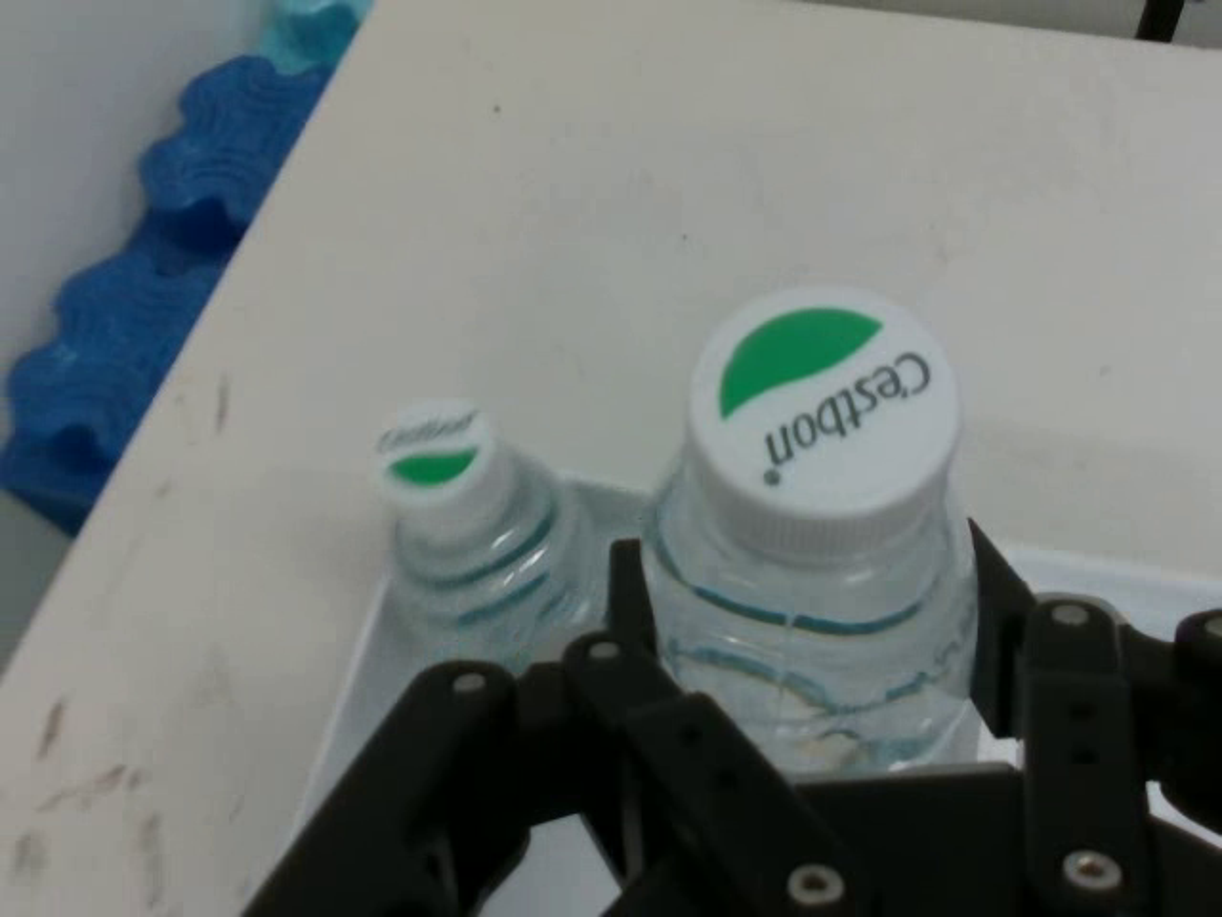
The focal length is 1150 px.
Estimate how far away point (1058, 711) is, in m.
0.12
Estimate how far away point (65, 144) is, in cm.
63.8
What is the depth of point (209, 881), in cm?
42.8
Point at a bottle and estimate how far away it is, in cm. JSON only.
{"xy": [499, 572], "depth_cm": 29.6}
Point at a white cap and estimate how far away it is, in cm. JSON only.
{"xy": [443, 459], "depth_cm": 27.2}
